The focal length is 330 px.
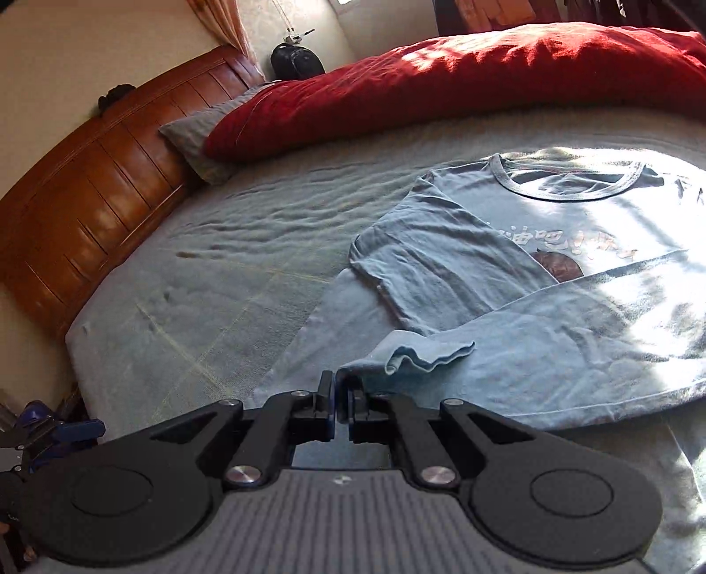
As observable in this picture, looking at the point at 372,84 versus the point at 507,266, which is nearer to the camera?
the point at 507,266

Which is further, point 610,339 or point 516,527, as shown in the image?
point 610,339

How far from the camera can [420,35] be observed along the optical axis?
163.1 cm

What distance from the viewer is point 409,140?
0.555m

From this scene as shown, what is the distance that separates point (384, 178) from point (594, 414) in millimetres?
433

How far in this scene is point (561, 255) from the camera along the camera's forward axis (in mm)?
216

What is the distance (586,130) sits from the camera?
0.337m

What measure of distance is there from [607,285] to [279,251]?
1.257 feet

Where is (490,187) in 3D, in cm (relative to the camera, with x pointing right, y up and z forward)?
(16.8, 13.2, 33.1)

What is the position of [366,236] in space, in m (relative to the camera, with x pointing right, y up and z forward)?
(0.024, 0.071, 0.341)

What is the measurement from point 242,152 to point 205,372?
88.4cm

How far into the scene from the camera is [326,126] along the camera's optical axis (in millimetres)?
716

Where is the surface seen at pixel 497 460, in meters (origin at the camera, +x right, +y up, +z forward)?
(0.032, -0.033, 0.057)

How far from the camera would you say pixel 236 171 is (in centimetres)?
103.6

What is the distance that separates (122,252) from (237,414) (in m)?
1.248

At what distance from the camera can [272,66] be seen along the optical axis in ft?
4.921

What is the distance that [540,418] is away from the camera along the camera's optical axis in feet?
0.492

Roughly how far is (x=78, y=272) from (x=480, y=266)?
4.107ft

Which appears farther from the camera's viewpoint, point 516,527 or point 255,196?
point 255,196

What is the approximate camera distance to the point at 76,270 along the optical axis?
0.894 m

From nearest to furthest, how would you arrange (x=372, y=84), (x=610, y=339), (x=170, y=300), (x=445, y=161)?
(x=610, y=339)
(x=445, y=161)
(x=170, y=300)
(x=372, y=84)

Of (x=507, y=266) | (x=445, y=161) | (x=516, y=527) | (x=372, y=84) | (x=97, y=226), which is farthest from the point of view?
(x=97, y=226)

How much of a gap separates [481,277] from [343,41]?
257.8 cm
